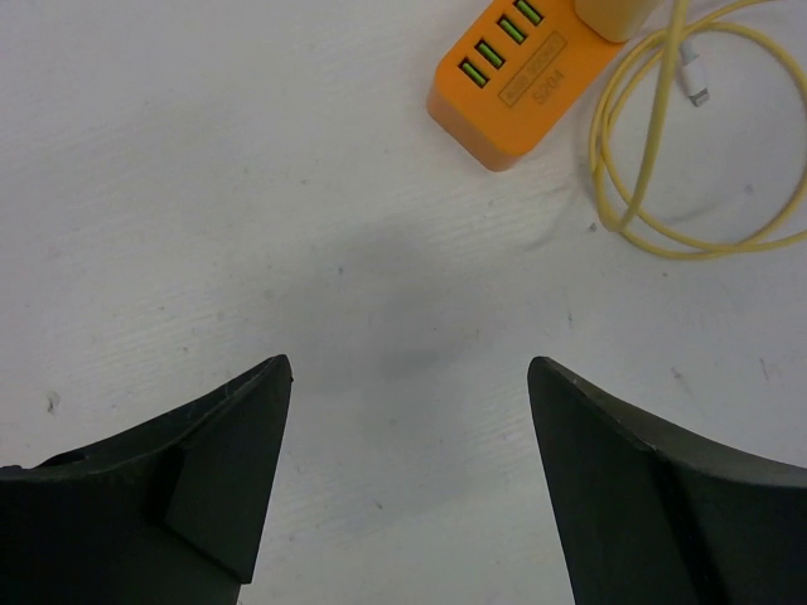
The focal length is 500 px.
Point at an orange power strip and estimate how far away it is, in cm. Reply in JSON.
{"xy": [511, 82], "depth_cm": 18.9}
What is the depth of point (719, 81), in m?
0.22
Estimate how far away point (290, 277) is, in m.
0.22
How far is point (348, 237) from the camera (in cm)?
22.1
